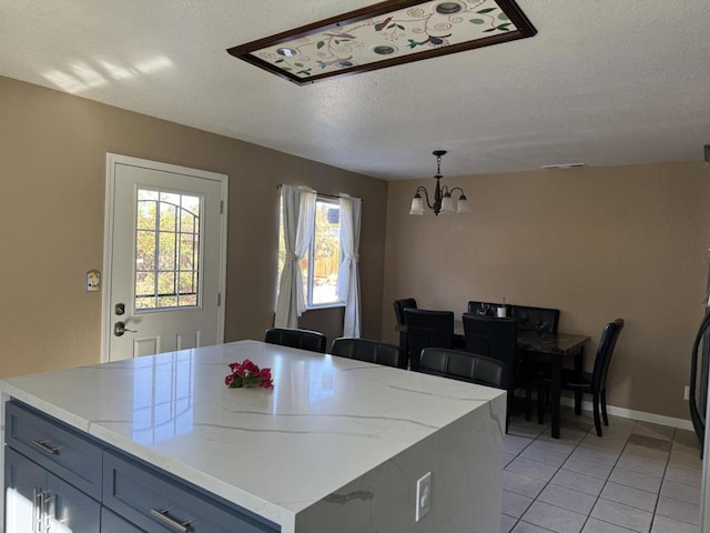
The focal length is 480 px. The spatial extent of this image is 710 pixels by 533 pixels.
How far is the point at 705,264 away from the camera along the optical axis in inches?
169

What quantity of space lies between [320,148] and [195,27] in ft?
7.75

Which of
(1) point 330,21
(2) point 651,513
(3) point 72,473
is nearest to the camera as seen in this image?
(3) point 72,473

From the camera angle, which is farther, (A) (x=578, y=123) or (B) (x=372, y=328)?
(B) (x=372, y=328)

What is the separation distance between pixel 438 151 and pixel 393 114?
3.85ft

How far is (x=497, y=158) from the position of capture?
4.56 metres

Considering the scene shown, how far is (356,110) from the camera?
3197mm

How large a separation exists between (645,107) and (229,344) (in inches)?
113

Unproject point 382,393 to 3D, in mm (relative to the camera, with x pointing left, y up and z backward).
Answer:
(-107, -499, -1895)

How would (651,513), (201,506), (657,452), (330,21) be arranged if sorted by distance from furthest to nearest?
(657,452)
(651,513)
(330,21)
(201,506)

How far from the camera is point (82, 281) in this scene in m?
3.23

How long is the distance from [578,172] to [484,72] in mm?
2891

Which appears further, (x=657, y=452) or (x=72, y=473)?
(x=657, y=452)

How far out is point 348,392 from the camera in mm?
1889

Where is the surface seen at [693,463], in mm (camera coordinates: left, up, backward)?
(-2553, -1483, -3629)

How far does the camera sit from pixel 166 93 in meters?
2.99

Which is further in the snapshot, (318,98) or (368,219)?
(368,219)

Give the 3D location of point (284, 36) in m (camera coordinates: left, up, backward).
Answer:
(0.31, 1.00, -2.10)

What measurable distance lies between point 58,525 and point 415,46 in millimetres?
2358

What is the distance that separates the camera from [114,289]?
11.1 ft

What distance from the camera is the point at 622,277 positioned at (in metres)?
4.68

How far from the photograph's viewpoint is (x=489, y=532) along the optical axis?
1.87m

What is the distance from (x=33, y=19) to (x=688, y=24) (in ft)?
8.86
